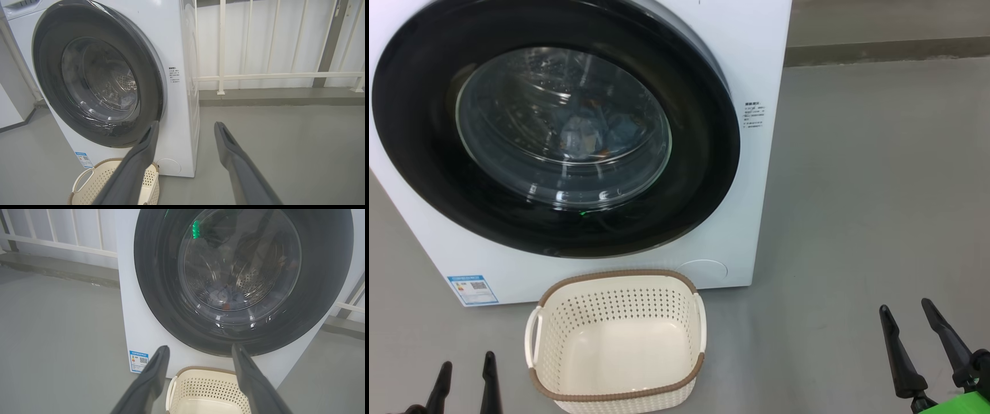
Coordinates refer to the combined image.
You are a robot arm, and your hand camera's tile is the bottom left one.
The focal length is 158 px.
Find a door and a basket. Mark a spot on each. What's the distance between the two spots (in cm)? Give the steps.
Door: pixel (160, 289), depth ≈ 38.7 cm
Basket: pixel (205, 389), depth ≈ 56.3 cm
Gap across the image ≈ 33.9 cm
Depth gap = 56.3 − 38.7 = 17.6 cm
Distance = √(gap across the image² + depth gap²) = √(33.9² + 17.6²) = 38.2 cm
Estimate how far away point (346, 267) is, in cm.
31.8
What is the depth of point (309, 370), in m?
0.81
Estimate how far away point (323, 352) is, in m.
0.97
